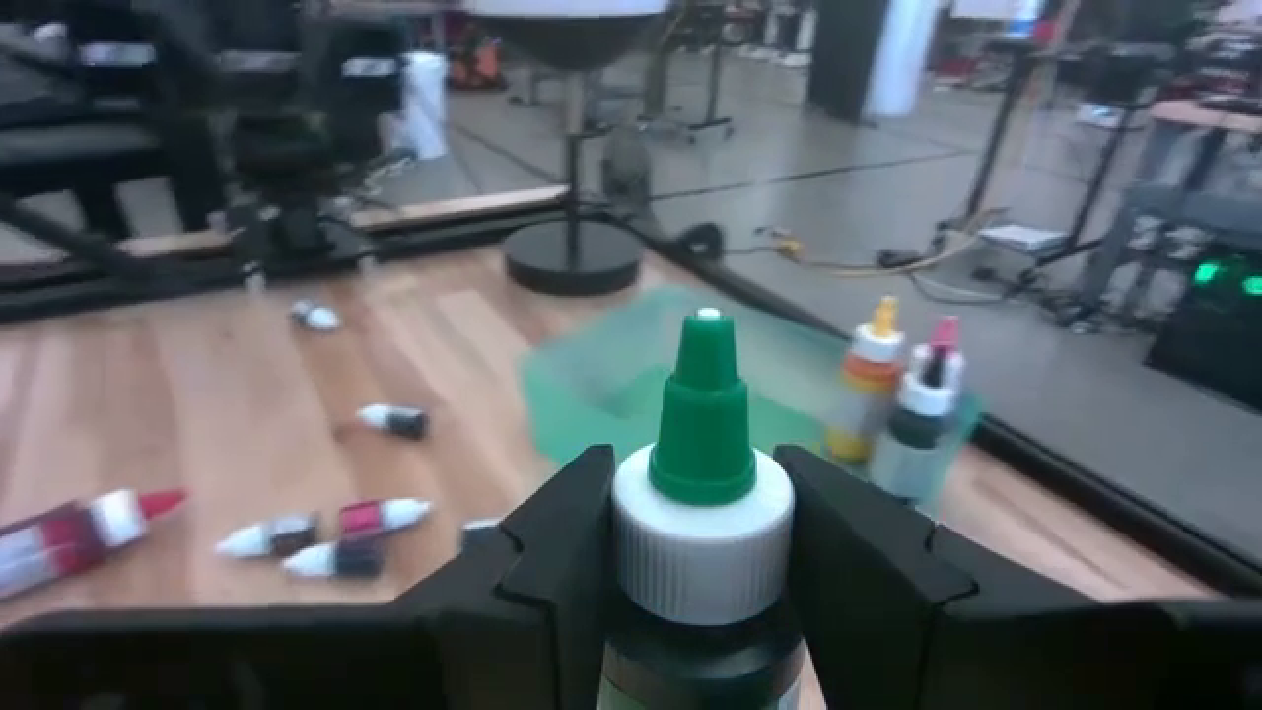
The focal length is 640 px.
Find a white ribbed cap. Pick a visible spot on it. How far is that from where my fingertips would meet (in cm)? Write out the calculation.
Where the fingertips would meet: pixel (695, 468), depth ≈ 10.9 cm
White ribbed cap: pixel (702, 553), depth ≈ 8.4 cm
Ahead = object depth − fingertip depth = 8.4 − 10.9 = -2.5 cm
Right of the fingertips ≈ -0.1 cm
Down from the fingertips ≈ 0.7 cm
Distance = √(ahead² + right² + down²) = √((-2.5)² + (-0.1)² + 0.7²) = 2.6 cm
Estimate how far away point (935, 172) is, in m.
4.135
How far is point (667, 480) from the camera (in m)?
0.090
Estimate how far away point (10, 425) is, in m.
0.436
